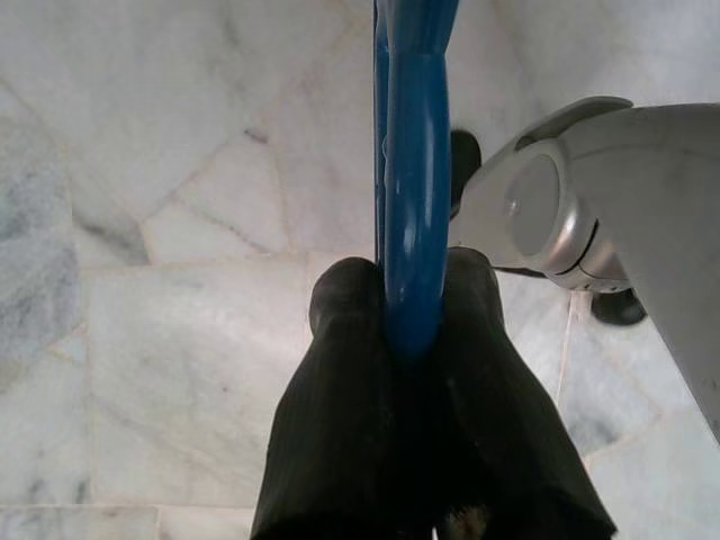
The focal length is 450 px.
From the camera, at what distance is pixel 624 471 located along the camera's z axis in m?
0.658

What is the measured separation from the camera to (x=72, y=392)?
2.198 feet

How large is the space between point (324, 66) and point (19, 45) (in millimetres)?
383

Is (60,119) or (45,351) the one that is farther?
(45,351)

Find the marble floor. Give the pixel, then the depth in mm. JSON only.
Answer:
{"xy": [170, 224], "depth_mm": 609}

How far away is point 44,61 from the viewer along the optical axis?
56.7 centimetres

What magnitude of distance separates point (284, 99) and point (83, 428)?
1.859 ft

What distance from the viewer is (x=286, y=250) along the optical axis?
1.963ft

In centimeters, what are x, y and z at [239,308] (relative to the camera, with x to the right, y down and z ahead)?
(-17.3, 5.1, 63.4)

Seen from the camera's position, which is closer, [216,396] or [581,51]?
[581,51]

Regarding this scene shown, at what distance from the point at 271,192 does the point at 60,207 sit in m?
0.299

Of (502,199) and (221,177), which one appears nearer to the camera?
(502,199)

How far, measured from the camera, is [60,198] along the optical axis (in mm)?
613

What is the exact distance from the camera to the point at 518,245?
283mm

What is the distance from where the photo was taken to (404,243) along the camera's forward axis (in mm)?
65

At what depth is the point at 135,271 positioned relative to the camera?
0.631 metres

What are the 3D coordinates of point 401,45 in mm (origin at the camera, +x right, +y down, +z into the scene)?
(5, -32, 64)

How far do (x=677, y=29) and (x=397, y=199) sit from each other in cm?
66.1
